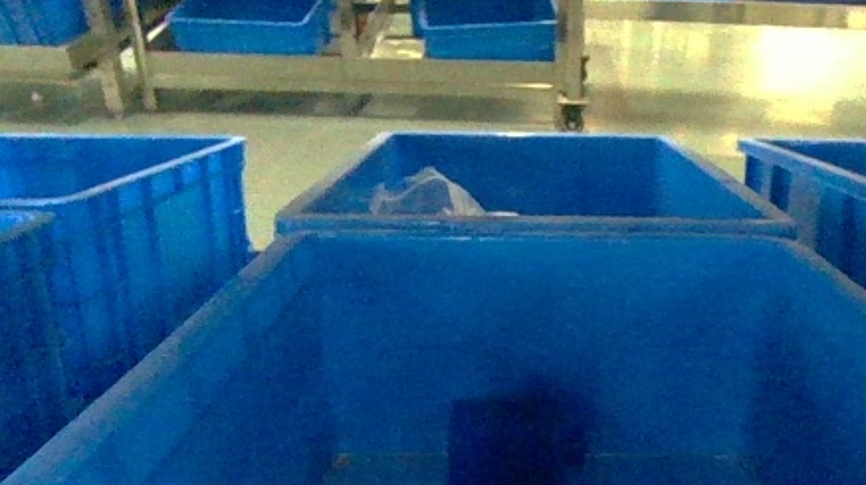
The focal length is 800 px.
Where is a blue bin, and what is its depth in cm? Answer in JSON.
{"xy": [637, 196], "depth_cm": 96.8}
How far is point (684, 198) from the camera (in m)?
0.808
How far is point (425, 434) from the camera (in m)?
0.546
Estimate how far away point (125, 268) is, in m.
0.665
